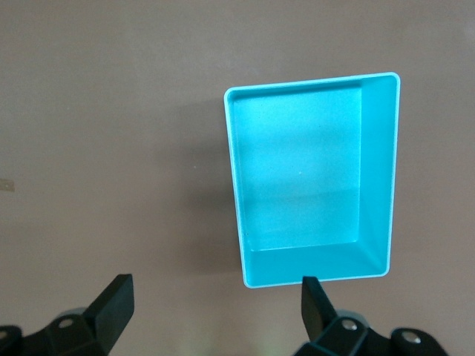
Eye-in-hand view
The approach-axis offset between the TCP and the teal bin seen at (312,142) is 0.355 meters.
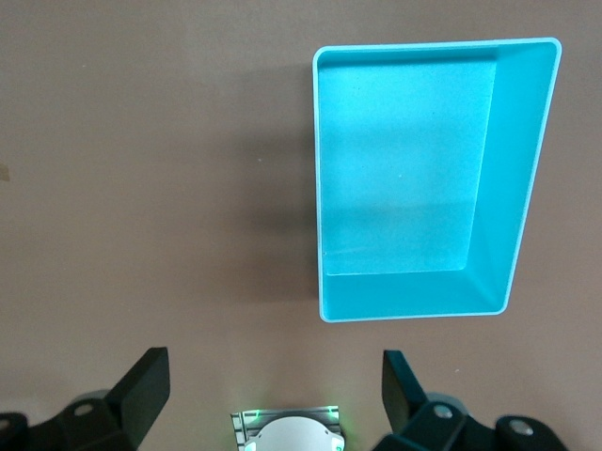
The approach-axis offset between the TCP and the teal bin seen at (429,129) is 0.325 meters.
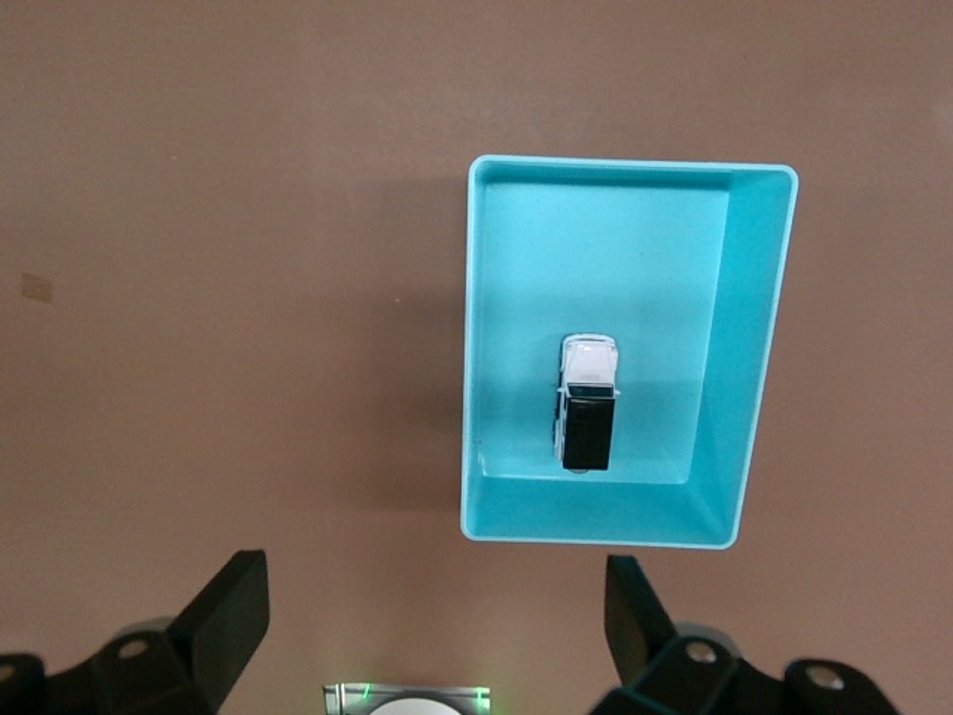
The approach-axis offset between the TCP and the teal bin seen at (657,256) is 0.381 meters.
